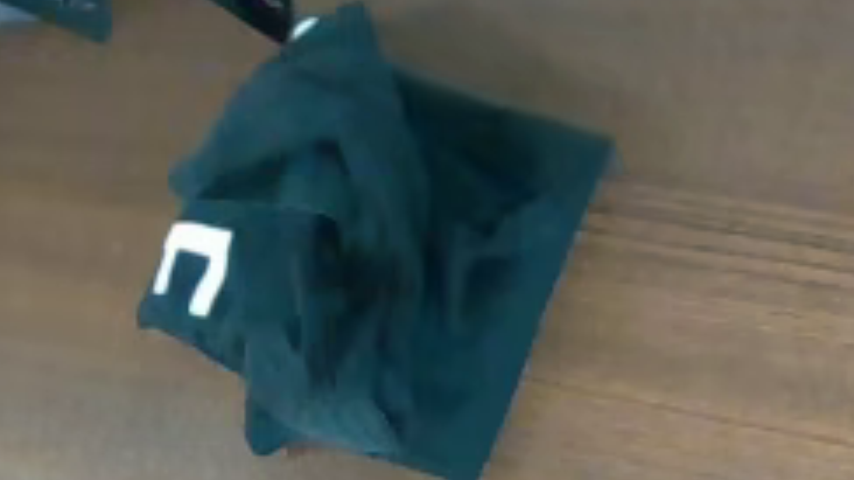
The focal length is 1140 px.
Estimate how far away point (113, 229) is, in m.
0.670
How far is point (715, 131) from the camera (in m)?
0.540
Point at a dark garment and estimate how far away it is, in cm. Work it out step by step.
Location: (397, 197)
Edge pixels: (279, 446), (425, 82)
Size in the image = √((425 − 279)² + (446 − 82)²) = 392 px
Physical size ≈ 20.5 cm
Depth = focal length × physical size / size in the image = 1140 × 20.5 / 392 = 59.6 cm
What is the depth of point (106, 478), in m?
0.608
